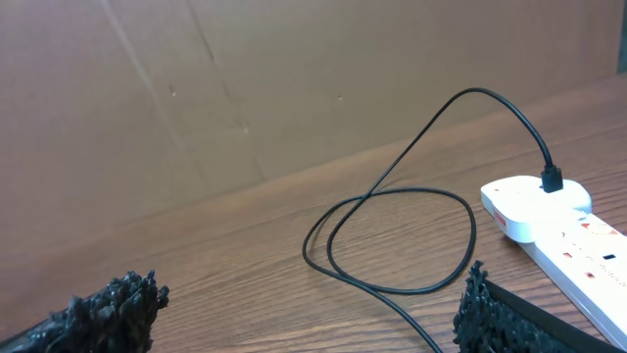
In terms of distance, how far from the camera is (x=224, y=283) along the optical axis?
0.411 m

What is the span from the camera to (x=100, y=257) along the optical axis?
61.8 centimetres

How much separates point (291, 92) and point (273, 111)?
1.94 inches

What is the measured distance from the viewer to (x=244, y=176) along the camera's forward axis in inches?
26.10

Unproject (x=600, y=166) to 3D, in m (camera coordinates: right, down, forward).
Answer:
(0.328, -0.010, 0.357)

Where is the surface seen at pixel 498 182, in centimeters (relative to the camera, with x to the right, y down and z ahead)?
(21.1, 0.9, 35.5)

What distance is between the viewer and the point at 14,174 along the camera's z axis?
2.253 feet

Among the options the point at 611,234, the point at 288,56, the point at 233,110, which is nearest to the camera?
the point at 611,234

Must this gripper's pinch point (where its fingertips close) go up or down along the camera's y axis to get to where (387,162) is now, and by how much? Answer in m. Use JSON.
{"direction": "up", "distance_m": 0.057}

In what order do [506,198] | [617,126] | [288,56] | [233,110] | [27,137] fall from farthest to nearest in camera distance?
[27,137]
[233,110]
[288,56]
[617,126]
[506,198]

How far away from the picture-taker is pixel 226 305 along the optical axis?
37.4 cm

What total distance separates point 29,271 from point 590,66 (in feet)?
3.826

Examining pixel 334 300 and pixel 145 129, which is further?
pixel 145 129

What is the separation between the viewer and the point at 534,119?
49.7 cm

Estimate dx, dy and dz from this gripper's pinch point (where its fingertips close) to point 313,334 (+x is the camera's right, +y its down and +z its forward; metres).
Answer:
(0.003, 0.115, 0.203)

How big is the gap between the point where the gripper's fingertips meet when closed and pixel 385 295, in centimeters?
24.0

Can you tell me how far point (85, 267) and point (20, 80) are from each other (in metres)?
0.377

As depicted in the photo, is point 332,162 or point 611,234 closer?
point 611,234

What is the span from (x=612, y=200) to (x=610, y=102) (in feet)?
0.806

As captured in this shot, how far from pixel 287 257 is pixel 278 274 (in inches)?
1.09

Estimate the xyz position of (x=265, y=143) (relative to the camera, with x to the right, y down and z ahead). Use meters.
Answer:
(-0.090, -0.062, 0.631)

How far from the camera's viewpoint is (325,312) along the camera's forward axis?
1.037 ft

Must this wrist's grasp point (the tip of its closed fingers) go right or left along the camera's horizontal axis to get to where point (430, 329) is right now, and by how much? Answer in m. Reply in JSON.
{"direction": "right", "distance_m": 0.100}

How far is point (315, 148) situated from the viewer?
0.628 meters

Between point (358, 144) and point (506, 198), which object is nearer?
point (506, 198)

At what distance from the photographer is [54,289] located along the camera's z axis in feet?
1.855

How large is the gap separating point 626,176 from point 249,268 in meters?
0.441
